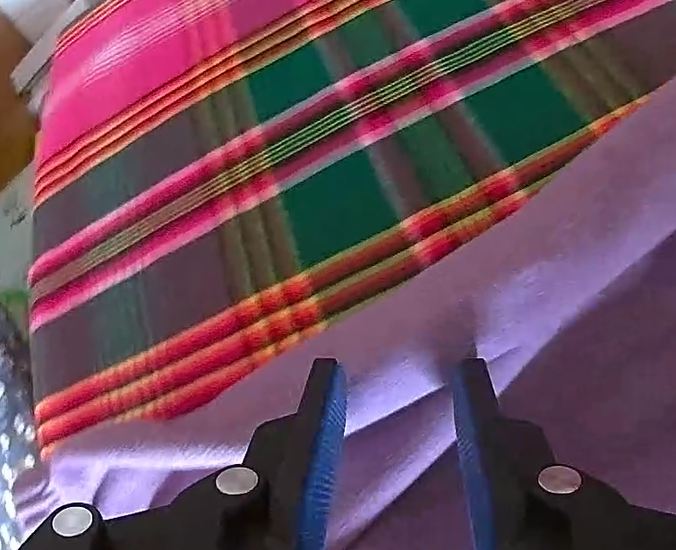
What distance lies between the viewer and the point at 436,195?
0.189 m

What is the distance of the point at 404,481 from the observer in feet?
0.439

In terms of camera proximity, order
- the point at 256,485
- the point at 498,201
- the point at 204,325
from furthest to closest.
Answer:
the point at 204,325, the point at 498,201, the point at 256,485

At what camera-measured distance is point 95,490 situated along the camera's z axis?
153 mm

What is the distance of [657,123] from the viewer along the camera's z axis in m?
0.119

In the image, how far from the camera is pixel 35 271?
0.838 feet

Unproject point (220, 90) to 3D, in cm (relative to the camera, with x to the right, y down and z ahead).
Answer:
(-5.9, -8.9, 25.5)

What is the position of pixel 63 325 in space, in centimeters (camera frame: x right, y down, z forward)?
(-12.7, 2.5, 23.3)

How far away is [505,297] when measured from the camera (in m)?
0.123

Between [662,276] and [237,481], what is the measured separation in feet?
0.375

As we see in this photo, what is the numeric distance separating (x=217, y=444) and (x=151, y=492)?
0.039 meters

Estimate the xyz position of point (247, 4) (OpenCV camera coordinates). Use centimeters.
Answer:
(-5.4, -14.9, 28.0)

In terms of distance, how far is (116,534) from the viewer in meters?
0.074

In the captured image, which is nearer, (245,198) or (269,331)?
(269,331)

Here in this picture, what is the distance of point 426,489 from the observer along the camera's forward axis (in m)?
0.137

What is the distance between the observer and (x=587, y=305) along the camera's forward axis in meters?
0.132

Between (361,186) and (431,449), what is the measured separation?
0.343 feet

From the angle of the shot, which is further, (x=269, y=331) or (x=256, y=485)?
(x=269, y=331)

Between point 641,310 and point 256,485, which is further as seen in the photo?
point 641,310

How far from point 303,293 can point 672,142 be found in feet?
0.420

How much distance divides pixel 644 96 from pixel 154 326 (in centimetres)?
20.9

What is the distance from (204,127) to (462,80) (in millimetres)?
120

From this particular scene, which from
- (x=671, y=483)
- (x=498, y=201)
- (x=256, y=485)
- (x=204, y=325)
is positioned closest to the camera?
(x=256, y=485)
